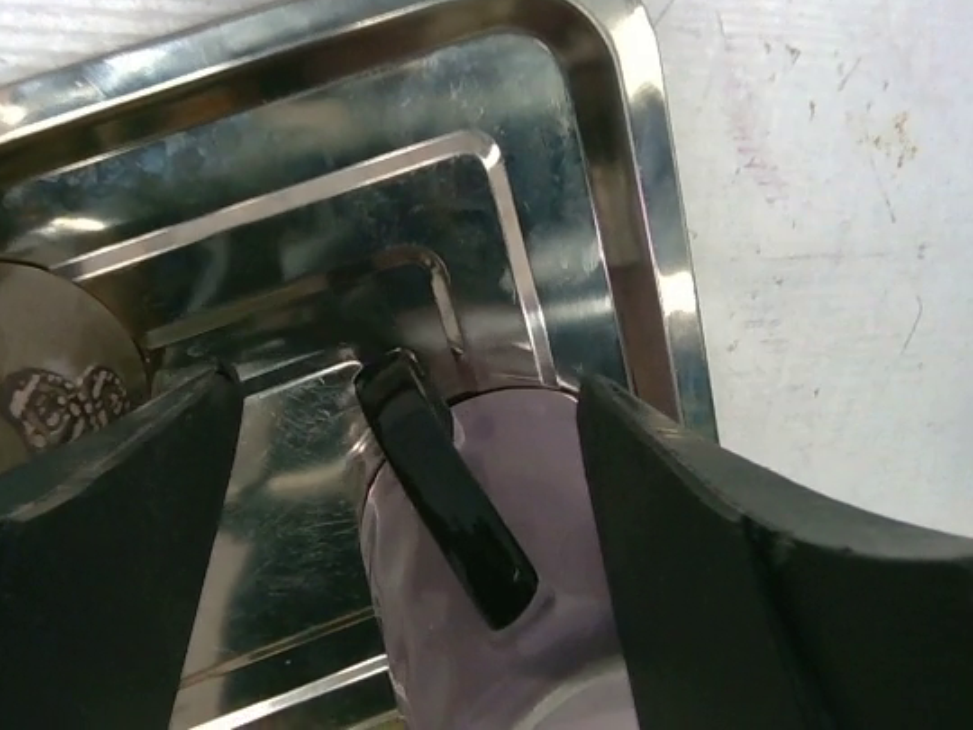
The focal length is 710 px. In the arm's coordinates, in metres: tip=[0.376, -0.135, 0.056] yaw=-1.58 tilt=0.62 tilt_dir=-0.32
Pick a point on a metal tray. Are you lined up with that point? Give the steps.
Metal tray: pixel (415, 154)
Where the gripper would land if lowered straight down: (401, 377)
Error right in the image: about 0.010 m
Error up in the image: about 0.044 m
Image right, in the arm's axes = (cos(yaw), sin(yaw)) = (cos(-1.58), sin(-1.58)) = (-0.009, -1.000)
Image up, in the arm's axes = (-sin(yaw), cos(yaw)) = (1.000, -0.009)
Move = error right * image right + error up * image up = 0.010 * (-0.009, -1.000) + 0.044 * (1.000, -0.009) = (0.044, -0.010) m
Goal = tip + move = (0.376, -0.135) + (0.044, -0.010) = (0.420, -0.145) m
Distance to move = sqrt(0.044^2 + (-0.010)^2) = 0.045 m
Lined up (within 0.02 m)? 0.045 >= 0.02, so no
